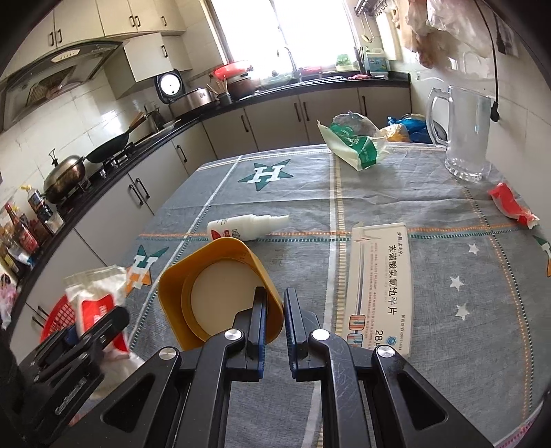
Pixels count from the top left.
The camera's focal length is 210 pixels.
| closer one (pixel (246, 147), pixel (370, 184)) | pixel (370, 184) |
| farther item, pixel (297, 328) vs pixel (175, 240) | pixel (175, 240) |
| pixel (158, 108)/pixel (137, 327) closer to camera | pixel (137, 327) |
